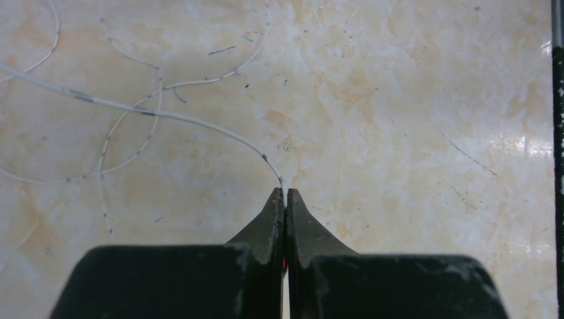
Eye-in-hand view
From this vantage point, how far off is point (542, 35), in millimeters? 297 mm
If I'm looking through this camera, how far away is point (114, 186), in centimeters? 23 cm
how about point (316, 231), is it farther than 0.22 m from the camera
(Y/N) N
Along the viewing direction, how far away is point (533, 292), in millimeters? 260 mm
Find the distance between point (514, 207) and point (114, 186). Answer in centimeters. 36 cm
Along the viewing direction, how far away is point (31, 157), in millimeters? 223 mm
